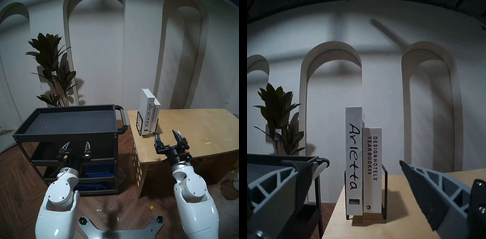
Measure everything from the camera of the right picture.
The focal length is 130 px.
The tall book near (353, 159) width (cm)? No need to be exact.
4 cm wide.
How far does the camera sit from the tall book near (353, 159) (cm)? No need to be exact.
Roughly 30 cm.
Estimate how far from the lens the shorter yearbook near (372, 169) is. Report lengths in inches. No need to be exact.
Roughly 12 in.
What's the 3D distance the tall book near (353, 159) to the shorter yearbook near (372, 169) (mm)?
About 55 mm, straight-line.
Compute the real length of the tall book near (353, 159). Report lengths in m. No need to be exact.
Roughly 0.27 m.
